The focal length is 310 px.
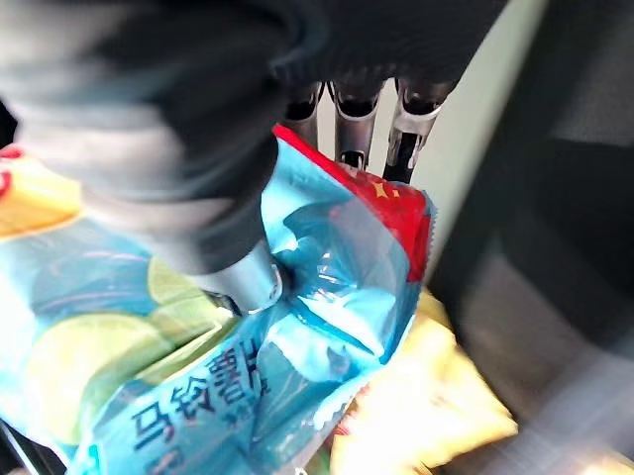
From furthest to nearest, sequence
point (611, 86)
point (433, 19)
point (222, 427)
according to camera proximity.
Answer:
point (611, 86) > point (222, 427) > point (433, 19)

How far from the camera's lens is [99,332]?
0.093 m

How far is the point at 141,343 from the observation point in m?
0.094

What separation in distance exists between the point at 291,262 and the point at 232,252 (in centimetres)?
3.2

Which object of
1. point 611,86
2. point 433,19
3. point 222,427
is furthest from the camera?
point 611,86

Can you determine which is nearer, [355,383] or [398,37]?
[398,37]

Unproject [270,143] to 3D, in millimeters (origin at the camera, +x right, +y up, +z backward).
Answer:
(-7, 23, -66)

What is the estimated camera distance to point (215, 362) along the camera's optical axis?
9.5cm

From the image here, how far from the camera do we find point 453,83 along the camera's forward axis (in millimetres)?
98

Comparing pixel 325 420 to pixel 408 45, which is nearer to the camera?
pixel 408 45

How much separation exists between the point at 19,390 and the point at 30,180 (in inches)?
2.63

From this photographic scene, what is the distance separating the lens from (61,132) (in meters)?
0.049

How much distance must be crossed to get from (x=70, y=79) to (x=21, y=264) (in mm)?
83

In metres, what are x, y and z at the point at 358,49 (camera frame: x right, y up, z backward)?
(0.011, 0.042, -0.064)

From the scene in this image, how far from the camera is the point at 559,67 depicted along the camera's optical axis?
20.8 cm

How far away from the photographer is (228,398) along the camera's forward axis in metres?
0.094

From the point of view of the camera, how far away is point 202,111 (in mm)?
49

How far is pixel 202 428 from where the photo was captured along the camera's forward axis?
9.0 centimetres

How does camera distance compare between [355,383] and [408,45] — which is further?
[355,383]

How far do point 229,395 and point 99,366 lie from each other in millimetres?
37

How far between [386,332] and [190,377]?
0.061m

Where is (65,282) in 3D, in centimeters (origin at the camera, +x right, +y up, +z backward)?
(-7.3, -0.9, -9.7)

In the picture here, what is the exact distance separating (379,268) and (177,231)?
6.4cm
